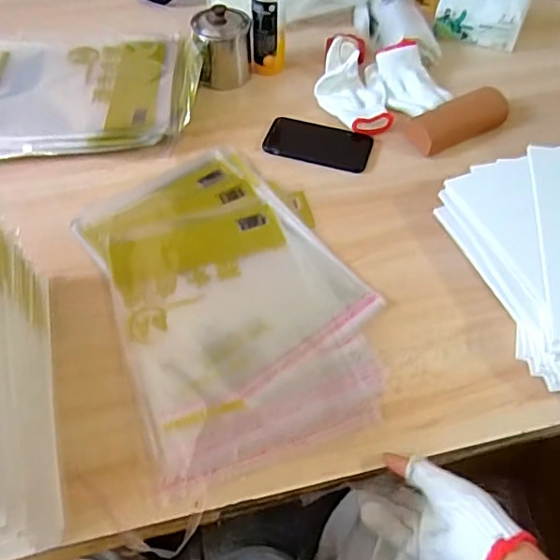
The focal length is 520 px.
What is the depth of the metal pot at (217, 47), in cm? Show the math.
Endpoints: (220, 4), (220, 90)
Real span ≈ 13.6 cm
Span in pixels = 90 - 4 = 86 px
Depth = focal length · real span / span in pixels = 520 · 13.6 / 86 = 82.2 cm
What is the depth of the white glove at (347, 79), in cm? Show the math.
Endpoints: (331, 36), (371, 135)
Real span ≈ 16.7 cm
Span in pixels = √((371 - 331)² + (135 - 36)²) = 107 px
Depth = focal length · real span / span in pixels = 520 · 16.7 / 107 = 81.2 cm
